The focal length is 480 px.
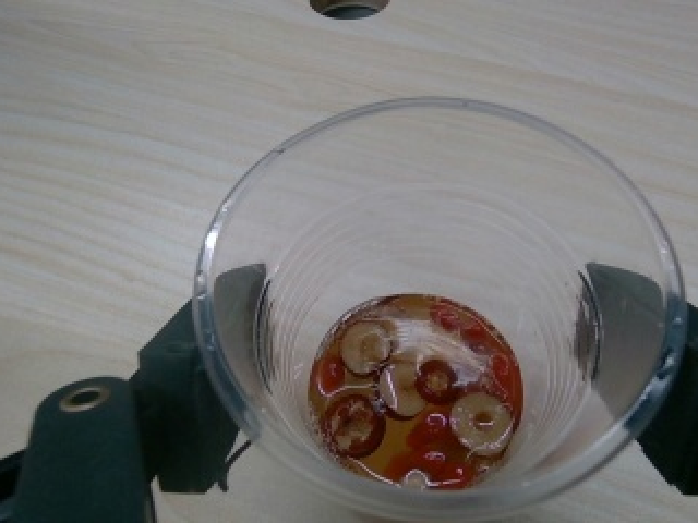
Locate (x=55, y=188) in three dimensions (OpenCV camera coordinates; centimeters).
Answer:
(-12.8, -3.2, 21.5)

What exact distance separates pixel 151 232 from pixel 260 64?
0.117 m

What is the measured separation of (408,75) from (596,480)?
201 mm

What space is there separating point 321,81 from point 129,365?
16.3 cm

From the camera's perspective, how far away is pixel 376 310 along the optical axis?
0.124 m

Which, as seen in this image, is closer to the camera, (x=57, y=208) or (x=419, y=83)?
(x=57, y=208)

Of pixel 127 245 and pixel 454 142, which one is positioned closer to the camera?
pixel 454 142

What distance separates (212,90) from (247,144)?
47mm

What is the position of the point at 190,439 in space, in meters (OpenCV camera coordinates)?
(-0.022, 0.025, 0.069)

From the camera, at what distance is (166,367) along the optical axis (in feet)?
0.222

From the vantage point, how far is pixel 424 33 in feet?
0.872

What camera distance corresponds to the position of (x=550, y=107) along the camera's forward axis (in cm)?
22.5

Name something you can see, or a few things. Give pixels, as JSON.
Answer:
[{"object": "clear plastic cup", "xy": [432, 205]}]

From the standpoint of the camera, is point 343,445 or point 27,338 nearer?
point 343,445

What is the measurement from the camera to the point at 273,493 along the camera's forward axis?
14.0cm

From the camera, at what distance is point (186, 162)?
21.9cm

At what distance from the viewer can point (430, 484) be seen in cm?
11.0

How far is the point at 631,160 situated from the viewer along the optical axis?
203mm
